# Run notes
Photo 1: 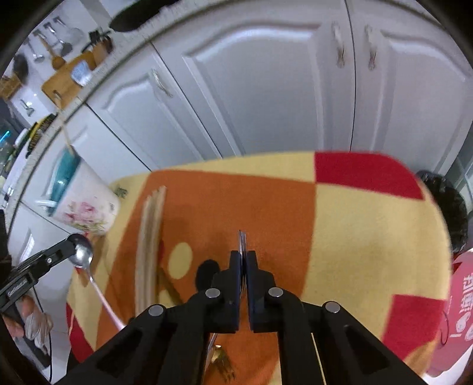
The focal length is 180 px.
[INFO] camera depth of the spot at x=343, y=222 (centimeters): 14.5
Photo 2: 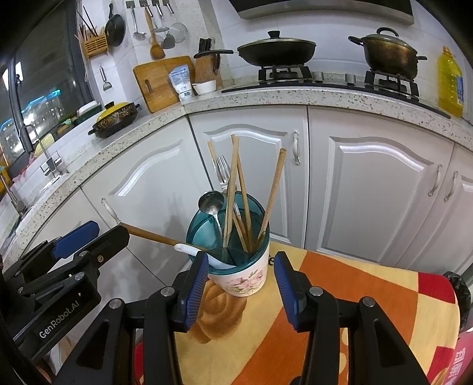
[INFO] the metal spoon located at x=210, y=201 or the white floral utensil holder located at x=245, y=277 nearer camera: white floral utensil holder
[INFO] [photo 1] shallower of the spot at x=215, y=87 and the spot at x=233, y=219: spot at x=233, y=219
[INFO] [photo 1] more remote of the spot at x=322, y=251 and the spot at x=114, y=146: spot at x=114, y=146
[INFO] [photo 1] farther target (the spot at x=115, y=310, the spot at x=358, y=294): spot at x=115, y=310
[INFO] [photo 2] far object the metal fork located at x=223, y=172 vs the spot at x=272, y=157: spot at x=272, y=157
